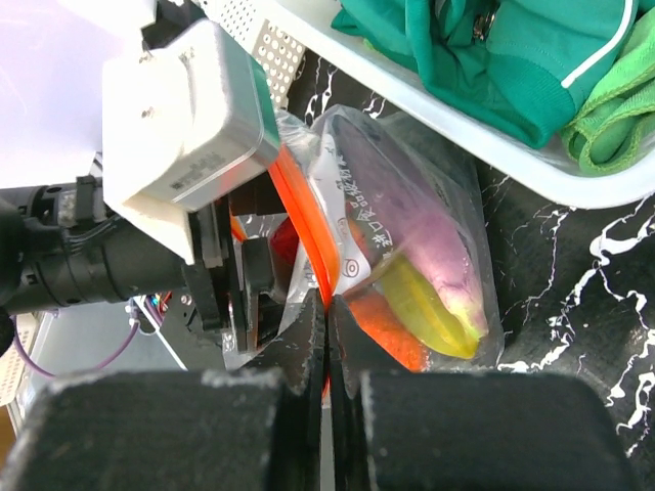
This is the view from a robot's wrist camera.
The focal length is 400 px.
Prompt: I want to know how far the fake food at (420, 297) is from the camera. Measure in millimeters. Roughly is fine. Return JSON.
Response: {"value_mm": 200}

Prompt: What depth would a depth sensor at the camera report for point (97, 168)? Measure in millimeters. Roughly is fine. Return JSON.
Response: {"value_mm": 703}

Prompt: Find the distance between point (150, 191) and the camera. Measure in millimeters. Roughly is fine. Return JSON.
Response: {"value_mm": 122}

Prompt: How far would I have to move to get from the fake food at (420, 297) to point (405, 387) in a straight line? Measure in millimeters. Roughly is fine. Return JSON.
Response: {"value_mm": 171}

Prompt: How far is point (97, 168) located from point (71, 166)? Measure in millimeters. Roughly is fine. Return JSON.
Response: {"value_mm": 41}

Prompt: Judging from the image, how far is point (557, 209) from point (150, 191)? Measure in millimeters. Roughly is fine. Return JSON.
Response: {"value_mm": 265}

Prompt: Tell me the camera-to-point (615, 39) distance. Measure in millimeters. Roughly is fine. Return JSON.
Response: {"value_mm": 212}

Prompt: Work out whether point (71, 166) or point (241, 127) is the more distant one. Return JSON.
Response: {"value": "point (71, 166)"}

